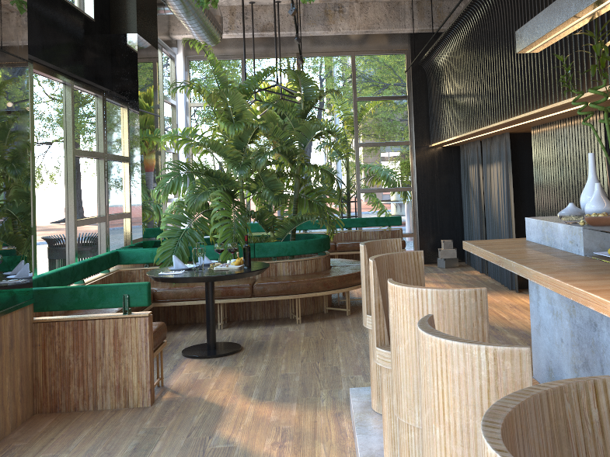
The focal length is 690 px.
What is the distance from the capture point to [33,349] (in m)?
5.02

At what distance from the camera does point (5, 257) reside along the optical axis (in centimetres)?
461

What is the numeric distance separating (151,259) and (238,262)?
72.0 inches

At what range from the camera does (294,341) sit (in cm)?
674

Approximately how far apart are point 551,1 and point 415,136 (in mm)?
6409

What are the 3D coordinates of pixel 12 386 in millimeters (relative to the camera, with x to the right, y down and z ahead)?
(-1846, 988, 4707)

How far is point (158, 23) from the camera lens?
1041 centimetres

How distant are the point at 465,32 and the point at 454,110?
4.44 ft

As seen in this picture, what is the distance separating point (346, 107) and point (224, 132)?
389cm

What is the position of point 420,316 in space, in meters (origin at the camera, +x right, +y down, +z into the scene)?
(0.40, 0.30, 2.39)

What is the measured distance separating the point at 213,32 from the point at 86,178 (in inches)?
116

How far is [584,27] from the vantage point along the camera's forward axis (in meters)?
4.73

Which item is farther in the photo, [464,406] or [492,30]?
[492,30]

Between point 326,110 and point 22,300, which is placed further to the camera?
point 326,110

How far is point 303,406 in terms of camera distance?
15.8ft

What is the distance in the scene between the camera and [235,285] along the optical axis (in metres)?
7.38

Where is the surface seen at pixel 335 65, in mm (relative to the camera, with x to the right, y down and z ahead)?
(525, -2882, 11983)

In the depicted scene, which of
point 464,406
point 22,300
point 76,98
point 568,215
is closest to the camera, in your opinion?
point 464,406

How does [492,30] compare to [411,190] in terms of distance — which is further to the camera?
[411,190]

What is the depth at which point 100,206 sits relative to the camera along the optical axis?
7.89 meters

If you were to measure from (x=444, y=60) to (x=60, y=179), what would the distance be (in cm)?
592

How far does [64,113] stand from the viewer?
6.82 m

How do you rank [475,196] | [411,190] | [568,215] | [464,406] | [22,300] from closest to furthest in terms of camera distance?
[464,406]
[568,215]
[22,300]
[475,196]
[411,190]
